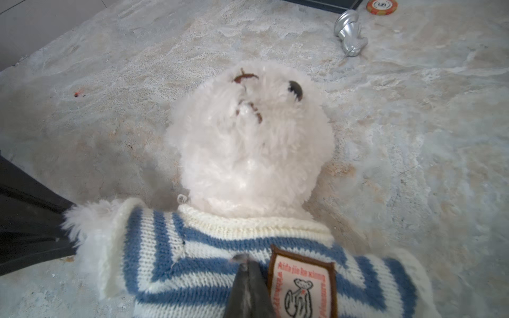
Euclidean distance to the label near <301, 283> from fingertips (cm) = 3.0
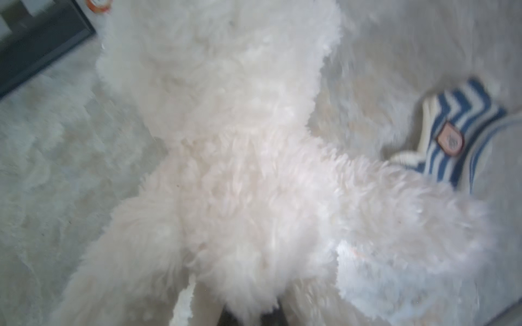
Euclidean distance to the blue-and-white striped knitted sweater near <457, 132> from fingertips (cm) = 28.9
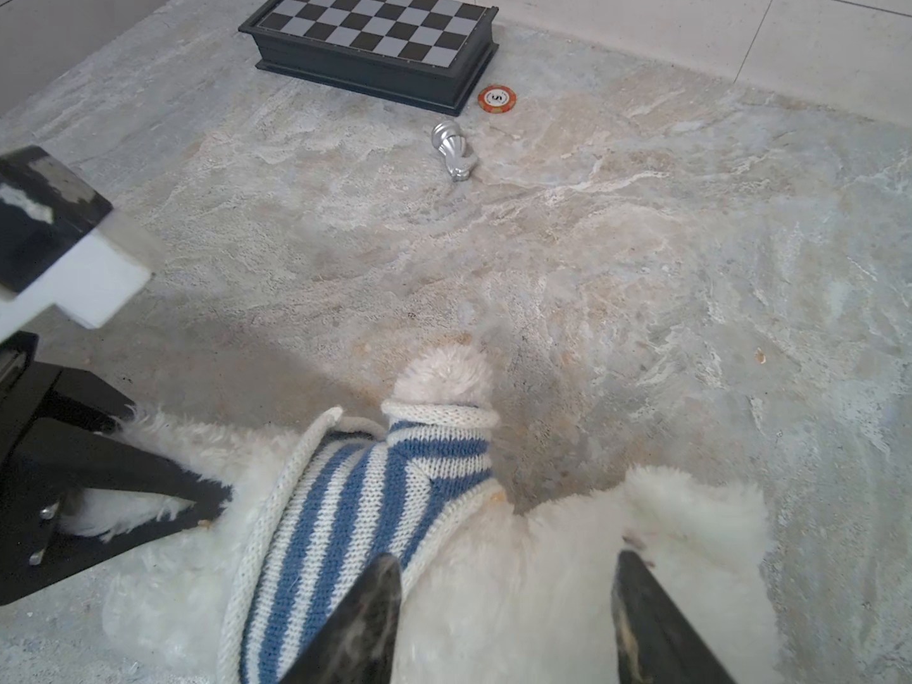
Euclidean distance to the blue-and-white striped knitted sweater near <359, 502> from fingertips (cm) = 8.6
